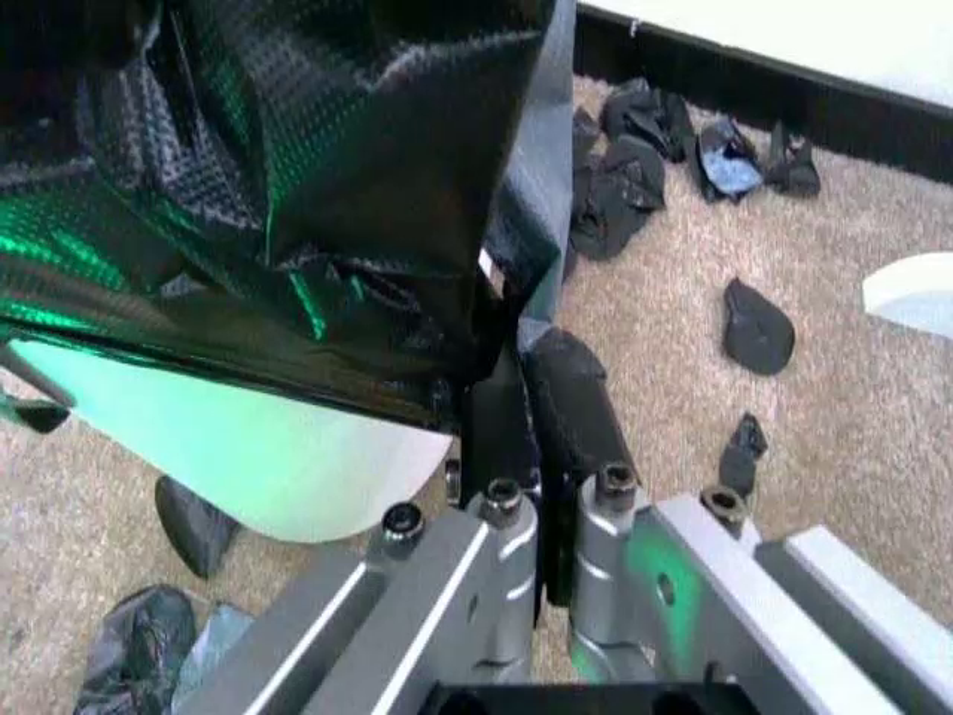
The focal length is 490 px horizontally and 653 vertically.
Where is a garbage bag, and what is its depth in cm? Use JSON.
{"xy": [146, 633], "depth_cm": 27.7}
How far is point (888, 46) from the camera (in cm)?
40.2
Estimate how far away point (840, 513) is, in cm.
34.0
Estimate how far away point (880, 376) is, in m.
0.38
